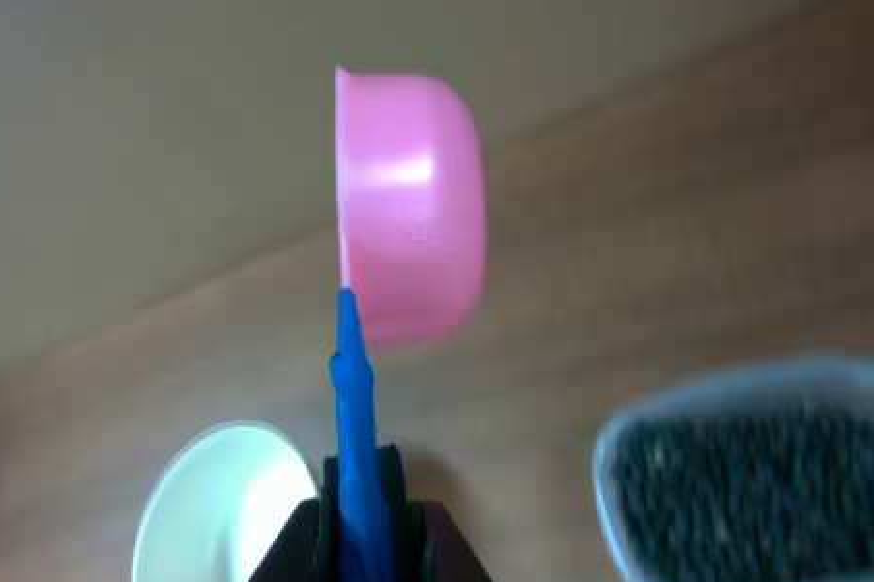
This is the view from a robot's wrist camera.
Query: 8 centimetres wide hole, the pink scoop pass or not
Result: yes
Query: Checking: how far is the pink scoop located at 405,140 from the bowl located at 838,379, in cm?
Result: Straight line: 30.5 centimetres.
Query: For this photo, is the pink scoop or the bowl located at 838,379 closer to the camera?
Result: That's the pink scoop.
